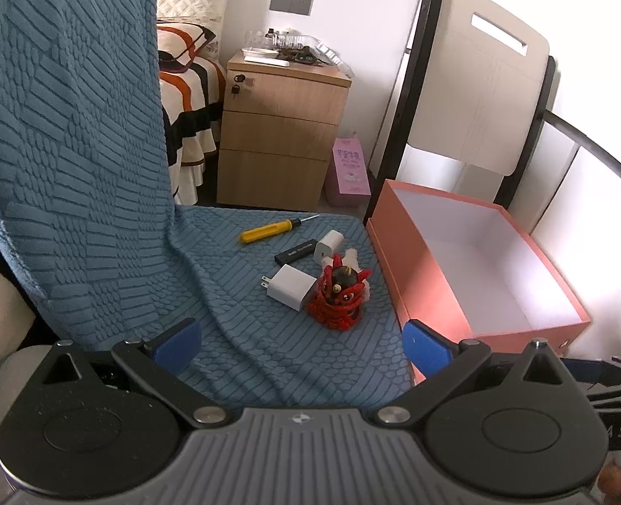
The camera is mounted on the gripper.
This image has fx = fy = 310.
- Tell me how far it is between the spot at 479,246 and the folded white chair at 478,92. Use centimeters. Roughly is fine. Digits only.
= 35
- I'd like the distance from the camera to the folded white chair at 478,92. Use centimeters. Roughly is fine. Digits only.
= 47
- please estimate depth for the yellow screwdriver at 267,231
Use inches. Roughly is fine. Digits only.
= 20
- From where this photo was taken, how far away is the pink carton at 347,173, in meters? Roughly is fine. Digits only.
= 1.35
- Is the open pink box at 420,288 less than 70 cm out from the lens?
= yes
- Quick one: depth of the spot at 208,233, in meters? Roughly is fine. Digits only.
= 0.51
